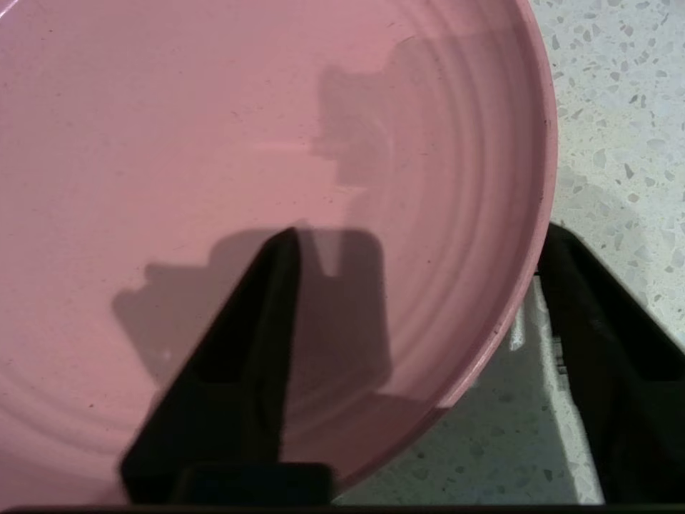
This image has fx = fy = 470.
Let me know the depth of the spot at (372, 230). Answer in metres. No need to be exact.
0.14 m
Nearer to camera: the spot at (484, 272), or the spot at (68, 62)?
the spot at (484, 272)
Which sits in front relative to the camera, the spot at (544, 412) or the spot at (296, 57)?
the spot at (544, 412)
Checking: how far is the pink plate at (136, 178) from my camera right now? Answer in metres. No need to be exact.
0.15 m
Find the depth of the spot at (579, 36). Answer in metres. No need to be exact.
0.15 m
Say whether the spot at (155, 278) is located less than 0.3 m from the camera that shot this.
yes
